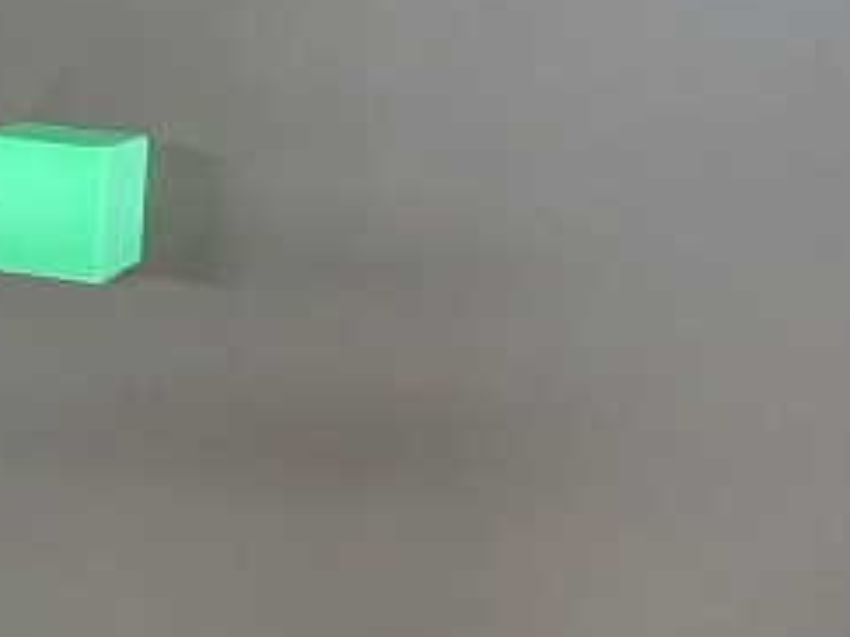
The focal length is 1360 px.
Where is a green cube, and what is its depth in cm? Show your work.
Location: (54, 208)
Edges: (50, 279), (62, 129)
Size in pixels = √((62 - 50)² + (279 - 129)²) = 150 px
Physical size ≈ 6.7 cm
Distance from the camera = focal length × physical size / size in pixels = 1360 × 6.7 / 150 = 60.7 cm
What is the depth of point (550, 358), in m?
0.664
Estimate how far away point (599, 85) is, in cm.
64.1
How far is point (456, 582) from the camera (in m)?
0.684
